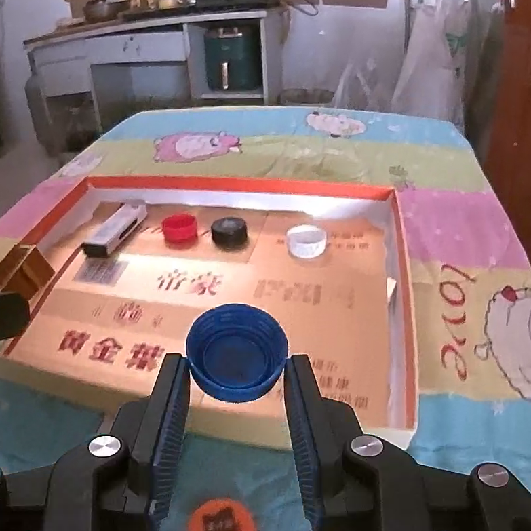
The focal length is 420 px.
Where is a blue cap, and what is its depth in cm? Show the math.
Position in the image: (236, 353)
Edges: (237, 304), (237, 403)
Size in the image = 403 − 304 = 99 px
True size ≈ 3.1 cm
Distance from the camera = focal length × true size / size in the image = 420 × 3.1 / 99 = 13.2 cm
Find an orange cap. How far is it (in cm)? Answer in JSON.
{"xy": [224, 527], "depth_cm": 15.6}
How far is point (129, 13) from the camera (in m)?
1.542
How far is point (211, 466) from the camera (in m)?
0.192
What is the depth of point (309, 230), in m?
0.326
